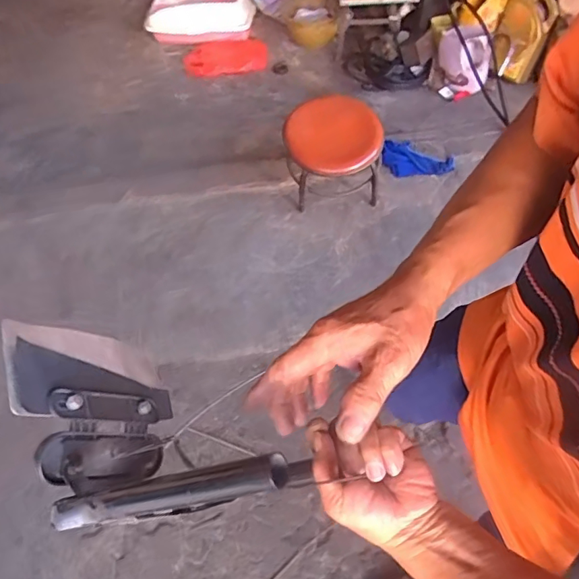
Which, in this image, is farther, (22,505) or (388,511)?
(22,505)

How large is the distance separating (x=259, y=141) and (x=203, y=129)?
0.683 ft

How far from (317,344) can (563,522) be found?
0.286 meters

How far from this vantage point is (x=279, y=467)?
292 mm

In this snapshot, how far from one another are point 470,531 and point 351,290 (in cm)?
113.6

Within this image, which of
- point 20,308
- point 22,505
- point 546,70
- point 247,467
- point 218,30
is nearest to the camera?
point 247,467

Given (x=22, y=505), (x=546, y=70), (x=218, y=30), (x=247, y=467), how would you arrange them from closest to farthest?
(x=247, y=467) < (x=546, y=70) < (x=22, y=505) < (x=218, y=30)

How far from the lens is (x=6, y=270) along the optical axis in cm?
151.8

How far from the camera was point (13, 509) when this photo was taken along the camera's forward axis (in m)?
1.236

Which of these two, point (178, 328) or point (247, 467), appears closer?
point (247, 467)

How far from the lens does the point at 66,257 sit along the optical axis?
5.040 feet

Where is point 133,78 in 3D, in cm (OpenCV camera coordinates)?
(-61.4, -83.0, 202.6)

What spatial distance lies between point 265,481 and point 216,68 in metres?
2.022

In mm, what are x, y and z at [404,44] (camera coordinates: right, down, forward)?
(440, -931, 1910)

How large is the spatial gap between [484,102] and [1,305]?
1778mm

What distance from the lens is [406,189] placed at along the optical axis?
5.160 ft

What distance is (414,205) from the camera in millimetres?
1542

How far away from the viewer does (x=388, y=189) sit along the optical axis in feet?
5.134

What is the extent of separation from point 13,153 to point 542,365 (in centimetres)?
187.1

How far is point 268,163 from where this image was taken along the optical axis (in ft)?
5.319

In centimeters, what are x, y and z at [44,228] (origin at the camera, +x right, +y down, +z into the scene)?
(-74.2, -18.1, 154.6)

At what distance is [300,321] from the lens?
142.8 centimetres
